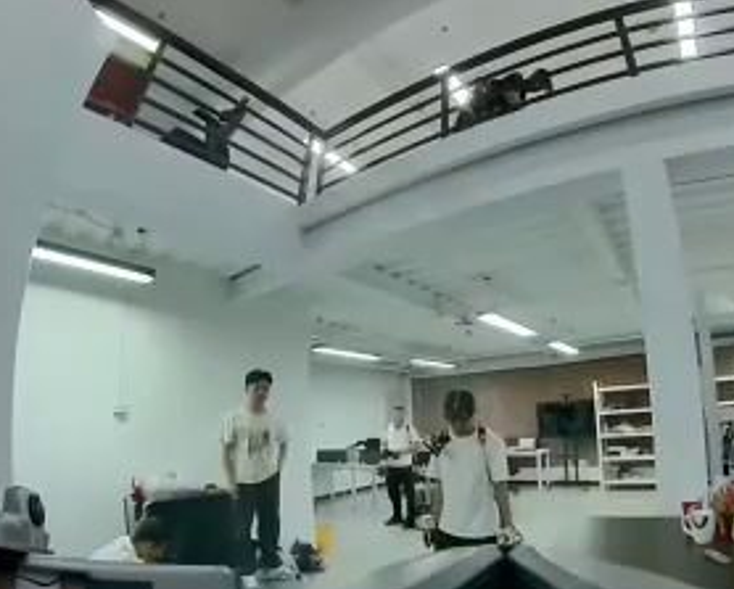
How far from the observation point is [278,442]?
9.375ft

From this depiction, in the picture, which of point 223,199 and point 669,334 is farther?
point 223,199

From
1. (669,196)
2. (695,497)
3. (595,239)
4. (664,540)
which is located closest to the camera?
(664,540)

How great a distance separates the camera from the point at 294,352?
4.258m

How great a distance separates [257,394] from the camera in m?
2.836

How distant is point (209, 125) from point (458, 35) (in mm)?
3365

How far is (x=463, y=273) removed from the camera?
3551mm

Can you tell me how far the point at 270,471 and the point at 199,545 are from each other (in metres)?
0.788

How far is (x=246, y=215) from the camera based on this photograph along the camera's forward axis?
2769 mm

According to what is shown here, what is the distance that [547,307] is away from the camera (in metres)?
4.359

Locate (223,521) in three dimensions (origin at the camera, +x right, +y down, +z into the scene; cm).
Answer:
(-118.5, 163.3, 283.8)

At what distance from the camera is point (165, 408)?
327.7 centimetres

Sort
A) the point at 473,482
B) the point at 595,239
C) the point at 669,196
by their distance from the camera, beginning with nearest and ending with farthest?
the point at 669,196 → the point at 473,482 → the point at 595,239

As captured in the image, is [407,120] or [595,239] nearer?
[595,239]

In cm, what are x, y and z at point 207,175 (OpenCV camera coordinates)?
(-99.8, -73.1, 257.9)

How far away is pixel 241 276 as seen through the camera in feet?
12.577

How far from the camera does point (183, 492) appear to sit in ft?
9.184

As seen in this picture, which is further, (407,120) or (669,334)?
(407,120)

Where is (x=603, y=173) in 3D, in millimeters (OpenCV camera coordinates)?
(1013, -594, 1579)

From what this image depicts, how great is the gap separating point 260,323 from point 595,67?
350.5 cm

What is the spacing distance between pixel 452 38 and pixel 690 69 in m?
4.041

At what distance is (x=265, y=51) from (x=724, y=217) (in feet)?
14.819

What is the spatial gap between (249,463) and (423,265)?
6.731ft
